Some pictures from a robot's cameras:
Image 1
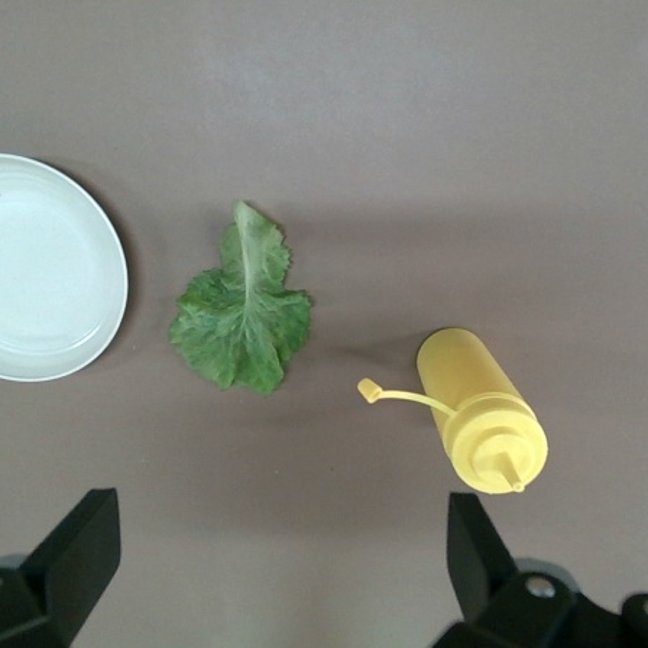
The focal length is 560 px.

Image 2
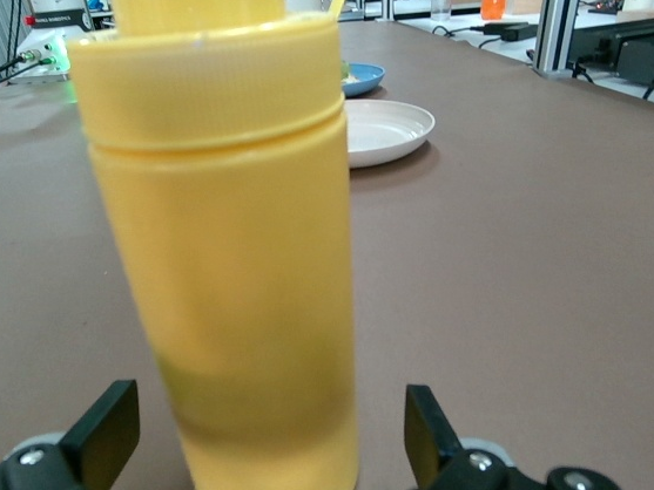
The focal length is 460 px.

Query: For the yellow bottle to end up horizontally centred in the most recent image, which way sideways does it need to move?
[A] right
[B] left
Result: A
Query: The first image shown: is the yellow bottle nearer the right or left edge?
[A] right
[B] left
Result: A
